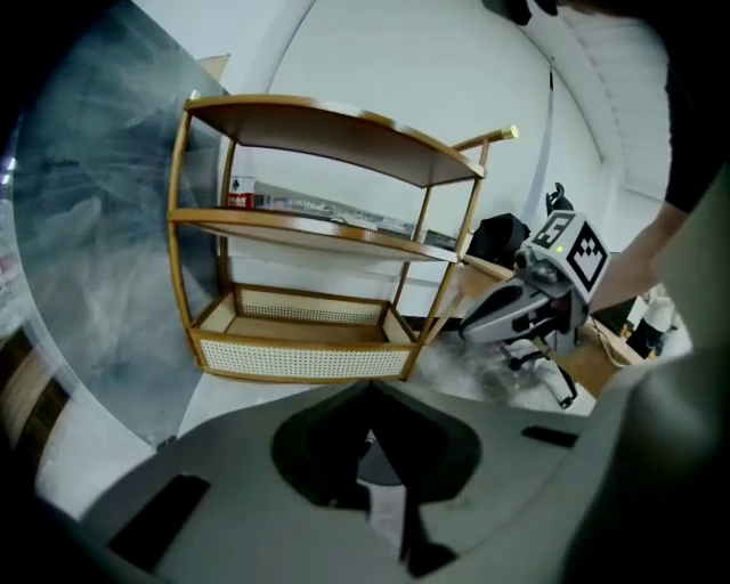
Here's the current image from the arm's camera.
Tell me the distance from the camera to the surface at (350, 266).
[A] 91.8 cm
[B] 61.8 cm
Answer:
[B] 61.8 cm
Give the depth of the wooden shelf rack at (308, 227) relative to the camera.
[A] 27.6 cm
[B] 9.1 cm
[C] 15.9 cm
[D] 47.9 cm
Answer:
[A] 27.6 cm
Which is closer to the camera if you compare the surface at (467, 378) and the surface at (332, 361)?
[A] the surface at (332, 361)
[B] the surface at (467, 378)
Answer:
[A] the surface at (332, 361)
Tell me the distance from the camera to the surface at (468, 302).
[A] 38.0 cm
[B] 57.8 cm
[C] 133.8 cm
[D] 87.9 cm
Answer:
[D] 87.9 cm
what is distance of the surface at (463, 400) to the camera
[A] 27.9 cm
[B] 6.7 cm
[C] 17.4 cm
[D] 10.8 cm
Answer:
[B] 6.7 cm
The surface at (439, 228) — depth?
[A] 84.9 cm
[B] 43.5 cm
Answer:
[A] 84.9 cm
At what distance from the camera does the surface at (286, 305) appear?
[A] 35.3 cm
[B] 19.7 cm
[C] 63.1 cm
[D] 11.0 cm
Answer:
[C] 63.1 cm
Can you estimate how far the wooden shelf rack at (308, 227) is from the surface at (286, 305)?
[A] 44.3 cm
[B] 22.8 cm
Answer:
[A] 44.3 cm
